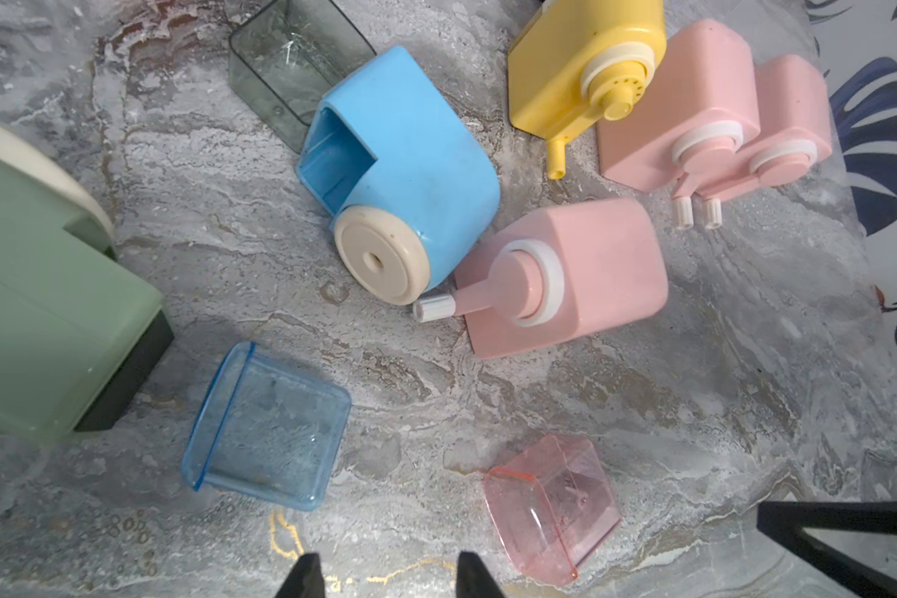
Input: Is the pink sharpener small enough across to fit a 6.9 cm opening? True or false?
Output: True.
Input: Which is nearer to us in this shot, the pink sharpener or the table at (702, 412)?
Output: The pink sharpener.
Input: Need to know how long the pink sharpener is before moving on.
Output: 11 cm.
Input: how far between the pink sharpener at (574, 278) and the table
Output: 22 cm.
